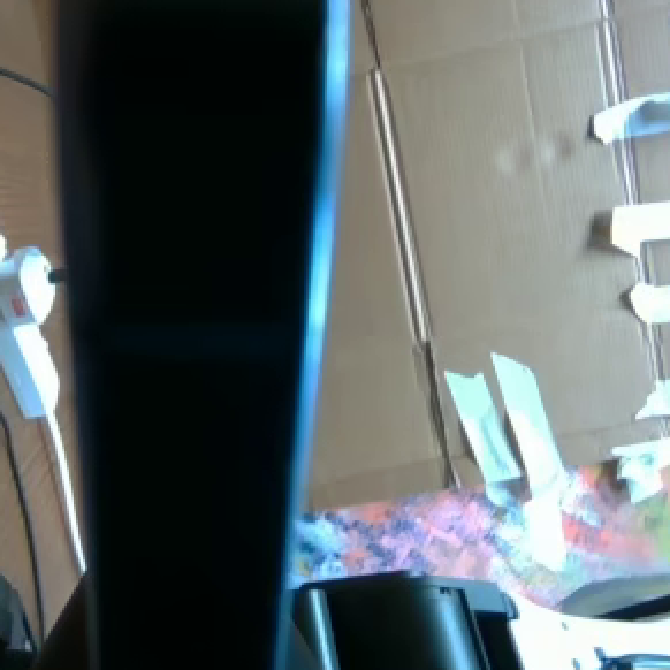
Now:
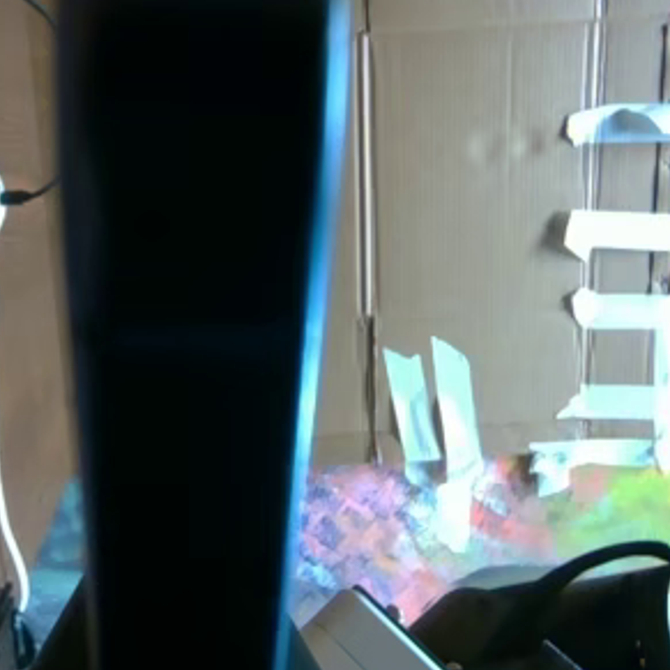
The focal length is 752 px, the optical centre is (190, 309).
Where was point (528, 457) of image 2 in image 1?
[613, 462]
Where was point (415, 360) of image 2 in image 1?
[478, 378]
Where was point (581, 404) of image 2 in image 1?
[659, 401]
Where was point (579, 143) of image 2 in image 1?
[609, 141]
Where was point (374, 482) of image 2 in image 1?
[456, 508]
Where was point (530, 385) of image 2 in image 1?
[602, 389]
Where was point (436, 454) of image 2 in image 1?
[516, 472]
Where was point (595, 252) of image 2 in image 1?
[645, 245]
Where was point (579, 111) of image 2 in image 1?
[603, 110]
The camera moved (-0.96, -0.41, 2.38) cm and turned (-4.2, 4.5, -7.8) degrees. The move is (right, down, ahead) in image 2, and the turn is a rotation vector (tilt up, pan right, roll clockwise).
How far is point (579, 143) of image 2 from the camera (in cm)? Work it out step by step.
In image 1: (609, 141)
Lens distortion: small
With the camera's turn undone = (609, 141) rotated by (4.2, -4.5, 7.8) degrees = (563, 144)
Parallax in x = 563 − 579 = -16 px
Pixels from centre = 563 − 190 = 373 px
Depth = (focal length × move right − pixels from centre × move ahead) / parallax = (752 × (-0.96) − 373 × 2.38) / (-16) = (-721.92 − 887.74) / (-16) = -1609.66 / (-16) = 100.6 cm
